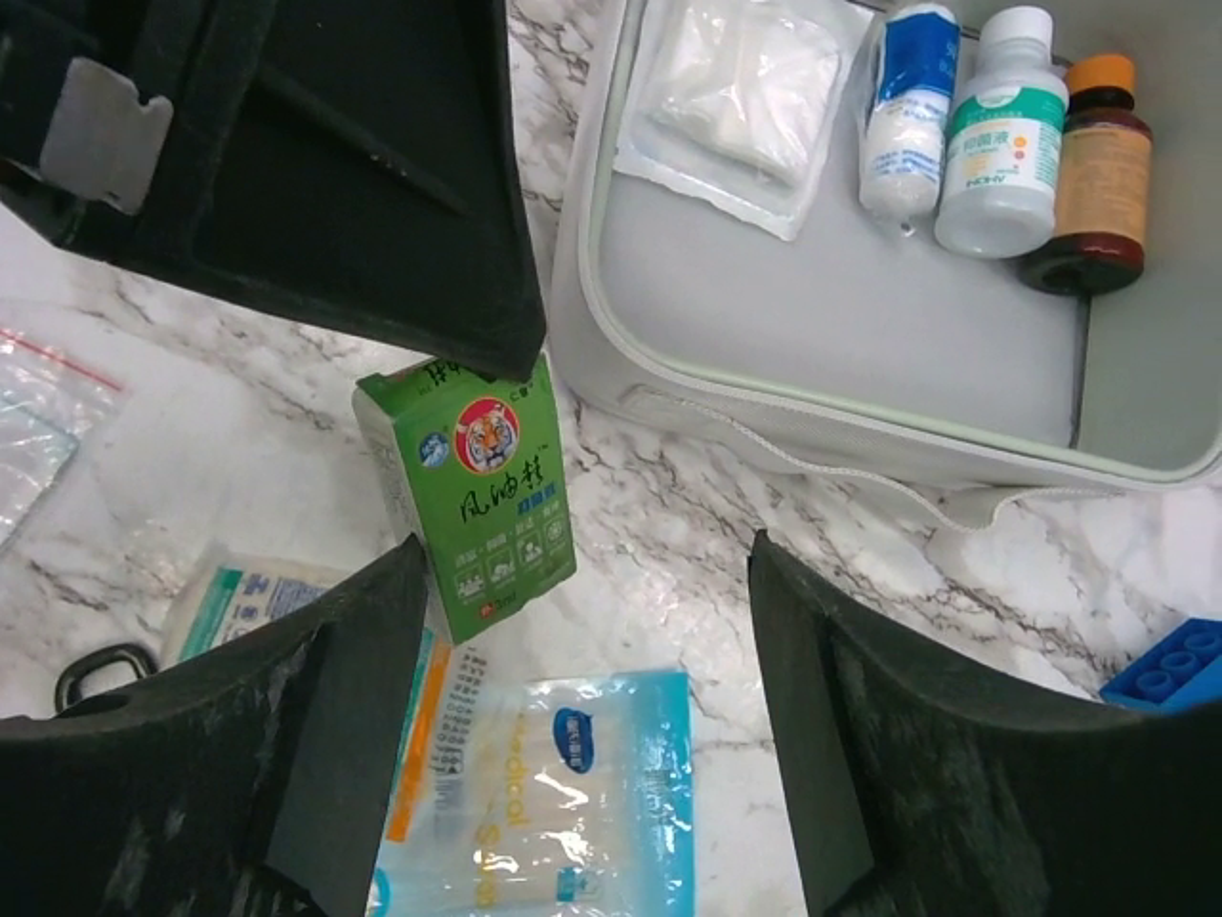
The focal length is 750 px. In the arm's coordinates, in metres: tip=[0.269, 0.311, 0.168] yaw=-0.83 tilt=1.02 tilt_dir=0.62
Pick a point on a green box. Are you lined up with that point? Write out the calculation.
Green box: pixel (487, 488)
Spot straight below the gripper: (570, 562)
Error right in the picture ≈ -0.019 m
Error up in the picture ≈ 0.015 m
Picture right, in the arm's axes = (cos(yaw), sin(yaw)) = (cos(-0.83), sin(-0.83)) = (0.675, -0.738)
Picture up, in the arm's axes = (-sin(yaw), cos(yaw)) = (0.738, 0.675)
Move = error right × picture right + error up × picture up = -0.019 × (0.675, -0.738) + 0.015 × (0.738, 0.675) = (-0.002, 0.024) m
New position = tip + move = (0.269, 0.311) + (-0.002, 0.024) = (0.267, 0.335) m
Distance to move = √((-0.002)² + 0.024²) = 0.024 m
Lined up (within 0.02 m)? 0.024 ≥ 0.02, so no
